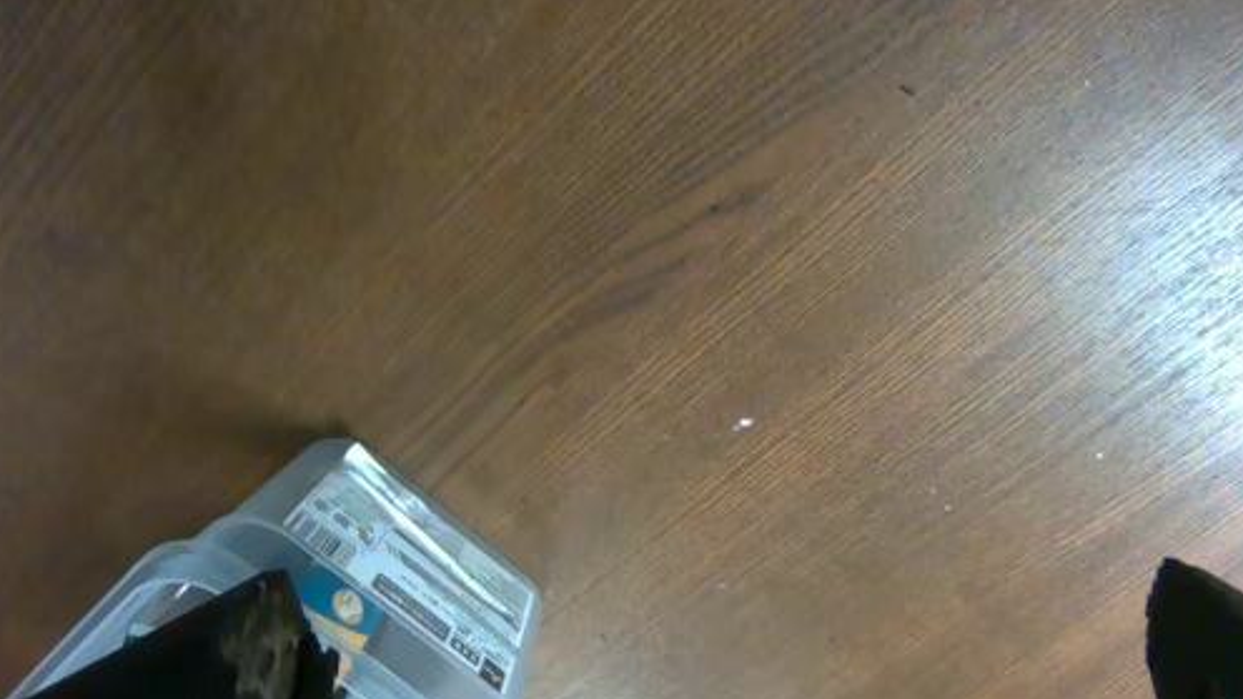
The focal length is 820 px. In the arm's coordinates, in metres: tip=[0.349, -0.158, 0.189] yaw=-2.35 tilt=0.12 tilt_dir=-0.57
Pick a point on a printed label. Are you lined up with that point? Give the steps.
Printed label: pixel (392, 587)
Where the gripper would land: (715, 248)
Gap right in the image ≈ -0.104 m
Gap up in the image ≈ -0.101 m
Image right, in the arm's axes = (cos(yaw), sin(yaw)) = (cos(-2.35), sin(-2.35)) = (-0.703, -0.711)
Image up, in the arm's axes = (-sin(yaw), cos(yaw)) = (0.711, -0.703)
Move = gap right × image right + gap up × image up = -0.104 × (-0.703, -0.711) + (-0.101) × (0.711, -0.703) = (0.001, 0.145) m
Goal = tip + move = (0.349, -0.158) + (0.001, 0.145) = (0.350, -0.013) m
Distance to move = √(0.001² + 0.145²) = 0.145 m
Lined up (within 0.02 m)? 0.145 ≥ 0.02, so no
